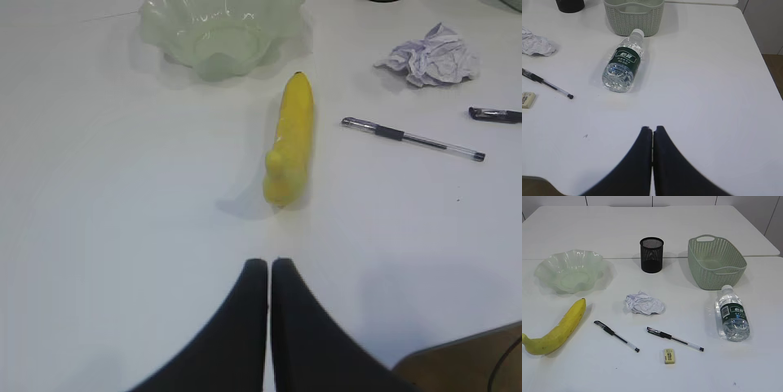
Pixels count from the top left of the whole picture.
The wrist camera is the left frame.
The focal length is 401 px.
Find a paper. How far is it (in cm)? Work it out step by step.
Location: (430, 56)
Endpoints: (414, 40), (438, 86)
Span in the image = sqrt((438 - 414)^2 + (86 - 40)^2) = 52 px
Actual span ≈ 6.5 cm
Depth = focal length * actual span / span in the image = 401 * 6.5 / 52 = 50.1 cm
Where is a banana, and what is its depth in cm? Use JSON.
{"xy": [291, 144], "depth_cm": 40.5}
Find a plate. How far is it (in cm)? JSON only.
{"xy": [282, 16], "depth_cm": 55.6}
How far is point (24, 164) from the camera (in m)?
0.452
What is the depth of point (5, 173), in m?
0.445
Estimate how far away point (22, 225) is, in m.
0.403
